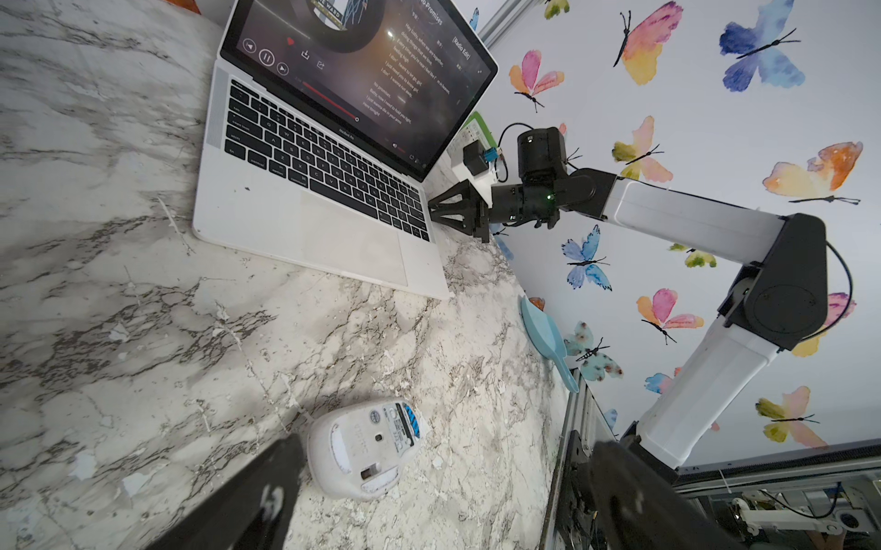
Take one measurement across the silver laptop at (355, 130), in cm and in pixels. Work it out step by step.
Physical span ≈ 30.7 cm
Opposite edges: (209, 99), (443, 149)
Span in the image = √((443 − 209)² + (149 − 99)²) = 239 px
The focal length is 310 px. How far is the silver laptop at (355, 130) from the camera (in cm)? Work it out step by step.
Distance = focal length × physical span ÷ span in the image = 310 × 30.7 ÷ 239 = 39.8 cm
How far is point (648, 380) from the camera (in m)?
0.71
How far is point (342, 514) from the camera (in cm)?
23.6
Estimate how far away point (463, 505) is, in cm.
32.8
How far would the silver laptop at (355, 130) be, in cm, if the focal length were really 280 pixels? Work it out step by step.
Distance = focal length × physical span ÷ span in the image = 280 × 30.7 ÷ 239 = 36.0 cm
